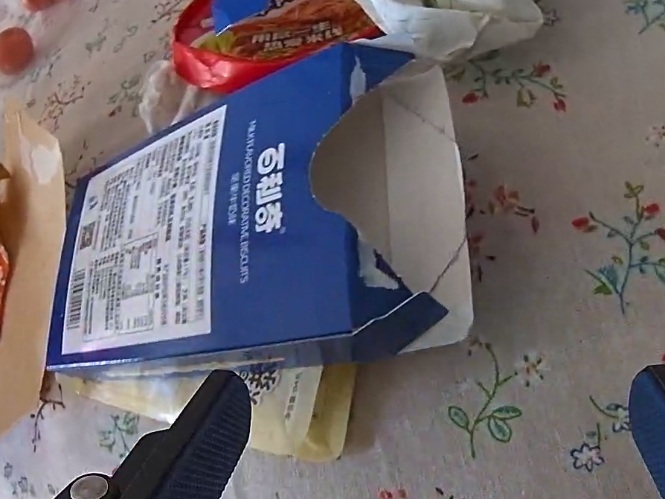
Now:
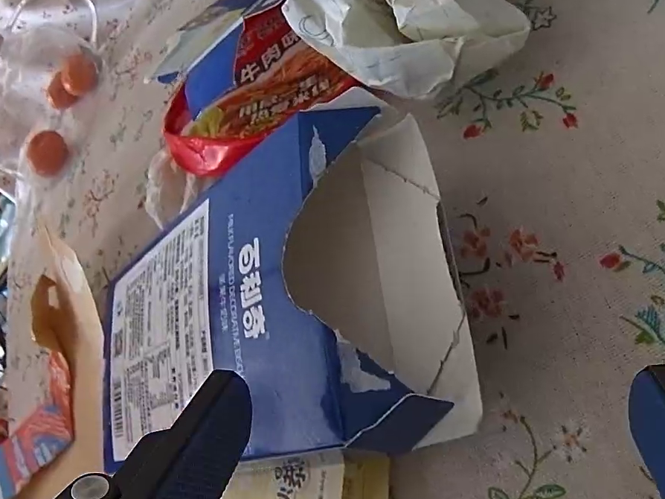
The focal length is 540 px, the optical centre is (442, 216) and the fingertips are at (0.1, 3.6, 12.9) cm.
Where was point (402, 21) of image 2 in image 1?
out of view
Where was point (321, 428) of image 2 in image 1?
[330, 315]
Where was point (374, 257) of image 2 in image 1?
[385, 180]
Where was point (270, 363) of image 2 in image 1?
[282, 255]
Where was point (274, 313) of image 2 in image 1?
[294, 210]
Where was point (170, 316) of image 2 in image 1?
[163, 210]
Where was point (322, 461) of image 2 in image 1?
[298, 364]
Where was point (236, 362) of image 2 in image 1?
[241, 254]
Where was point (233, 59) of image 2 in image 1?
out of view
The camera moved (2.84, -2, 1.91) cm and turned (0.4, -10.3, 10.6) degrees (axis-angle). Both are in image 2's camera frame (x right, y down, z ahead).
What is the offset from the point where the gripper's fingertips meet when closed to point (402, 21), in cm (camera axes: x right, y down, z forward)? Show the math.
In image 1: out of view, so can't triangulate
Depth by eye ≈ 15.4 cm
Right of the camera ≈ -1.2 cm
Down from the camera ≈ -5.8 cm
Offset = (right, down, depth) − fingertips = (-1.2, -5.8, 15.4) − (0.1, 3.6, 12.9) = (-1.3, -9.4, 2.5) cm
Is that point where the fingertips would close? no
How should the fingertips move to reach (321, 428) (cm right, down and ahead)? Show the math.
In image 1: (330, 315)
Lens distortion: large, but it mostly cancels out here
Corrected for the turn = (330, 315) rotated by (-0.4, 10.3, -10.6) degrees = (448, 327)
Disparity in x = 448 − 321 = 127 px
Pixels from centre = 448 − 442 = 6 px
Depth = (focal length × move right − pixels from centre × move ahead) ÷ disparity = (540 × 2.84 − 6 × 1.91) ÷ 127 = (1533.6 − 11.46) ÷ 127 = 1522.14 ÷ 127 = 12.0 cm
Right of the camera ≈ -2.9 cm
Down from the camera ≈ 5.1 cm
Offset = (right, down, depth) − fingertips = (-2.9, 5.1, 12.0) − (0.1, 3.6, 12.9) = (-3.0, 1.5, -0.9) cm
Is that point where the fingertips would close? maybe
